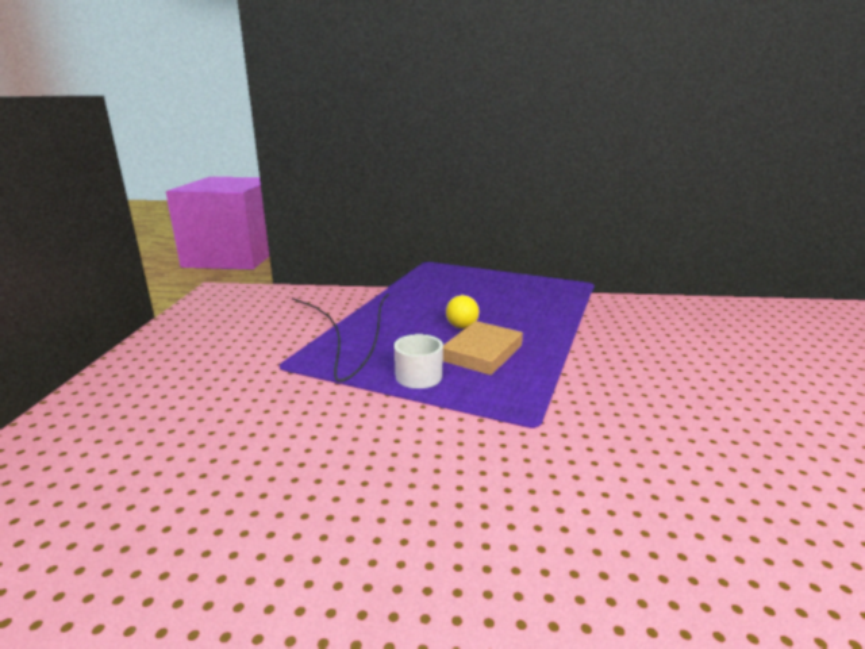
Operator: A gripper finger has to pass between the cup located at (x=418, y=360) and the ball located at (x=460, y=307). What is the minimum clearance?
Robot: 87 mm
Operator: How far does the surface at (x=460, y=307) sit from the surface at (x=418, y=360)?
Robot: 137 mm
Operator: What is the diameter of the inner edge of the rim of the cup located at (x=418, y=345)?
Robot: 42 mm
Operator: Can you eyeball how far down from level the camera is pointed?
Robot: 24°
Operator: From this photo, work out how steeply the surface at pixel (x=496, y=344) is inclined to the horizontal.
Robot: 1°
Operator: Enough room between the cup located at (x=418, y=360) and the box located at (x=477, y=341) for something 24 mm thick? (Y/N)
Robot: N
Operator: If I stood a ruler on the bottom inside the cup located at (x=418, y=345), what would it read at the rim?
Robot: 31 mm
